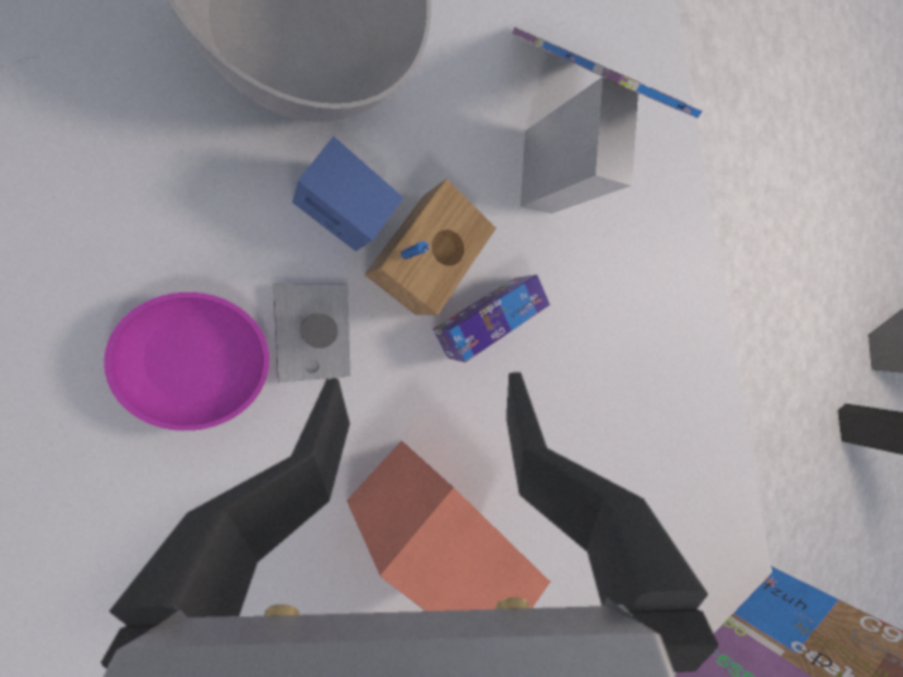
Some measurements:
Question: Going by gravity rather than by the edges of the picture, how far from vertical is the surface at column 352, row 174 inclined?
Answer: 90°

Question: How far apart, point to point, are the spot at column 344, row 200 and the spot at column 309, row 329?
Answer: 4 inches

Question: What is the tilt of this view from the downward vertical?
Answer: 25°

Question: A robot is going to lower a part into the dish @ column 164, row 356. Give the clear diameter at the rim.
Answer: 4 inches

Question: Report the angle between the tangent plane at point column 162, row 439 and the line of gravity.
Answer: 90°

